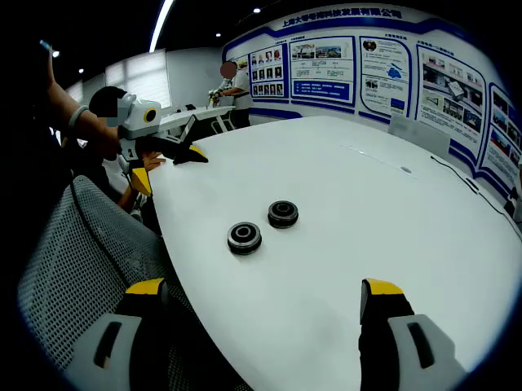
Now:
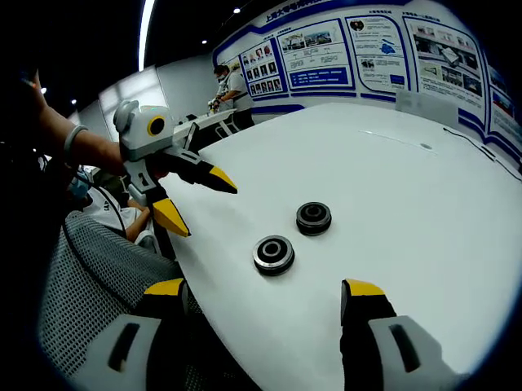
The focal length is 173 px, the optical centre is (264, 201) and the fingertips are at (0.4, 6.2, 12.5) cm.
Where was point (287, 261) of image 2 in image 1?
[254, 243]
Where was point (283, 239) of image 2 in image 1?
[254, 226]
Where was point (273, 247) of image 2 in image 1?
[245, 230]
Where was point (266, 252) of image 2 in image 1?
[238, 233]
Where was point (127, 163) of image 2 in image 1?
[123, 140]
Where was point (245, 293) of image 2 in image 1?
[216, 265]
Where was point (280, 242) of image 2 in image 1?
[251, 227]
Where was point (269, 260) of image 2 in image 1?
[239, 240]
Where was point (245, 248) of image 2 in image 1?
[220, 228]
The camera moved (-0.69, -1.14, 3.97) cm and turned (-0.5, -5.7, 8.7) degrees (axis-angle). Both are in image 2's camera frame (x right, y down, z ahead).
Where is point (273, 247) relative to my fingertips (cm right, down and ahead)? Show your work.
Same point in image 1: (245, 230)
Lens distortion: small
Corrected for the turn = (245, 230) rotated by (0.5, 5.7, -8.7) degrees = (267, 230)
Shift in y = 230 - 247 = -17 px
Pixels from centre = 230 - 201 = 29 px
Depth = (focal length × move down - pixels from centre × move ahead) / shift = (173 × (-1.14) - 29 × 3.97) / (-17) = (-197.22 - 115.13) / (-17) = -312.35 / (-17) = 18.4 cm
Right of the camera = (x - centre x) × depth / focal length = (273 - 264) × 18.4 / 173 = 1.0 cm
Down from the camera = (y - centre y) × depth / focal length = (247 - 201) × 18.4 / 173 = 4.9 cm
Offset = (right, down, depth) - fingertips = (1.0, 4.9, 18.4) - (0.4, 6.2, 12.5) = (0.6, -1.3, 5.9) cm
Between the fingers? no
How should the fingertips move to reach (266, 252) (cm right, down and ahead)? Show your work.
Same point in image 1: (238, 233)
Lens distortion: small
Corrected for the turn = (238, 233) rotated by (0.5, 5.7, -8.7) degrees = (260, 233)
Shift in y = 233 - 252 = -19 px
Pixels from centre = 233 - 201 = 32 px
Depth = (focal length × move down - pixels from centre × move ahead) / shift = (173 × (-1.14) - 32 × 3.97) / (-19) = (-197.22 - 127.04) / (-19) = -324.26 / (-19) = 17.1 cm
Right of the camera ≈ 0.2 cm
Down from the camera ≈ 5.2 cm
Offset = (right, down, depth) - fingertips = (0.2, 5.2, 17.1) - (0.4, 6.2, 12.5) = (-0.2, -1.0, 4.6) cm
Between the fingers? no
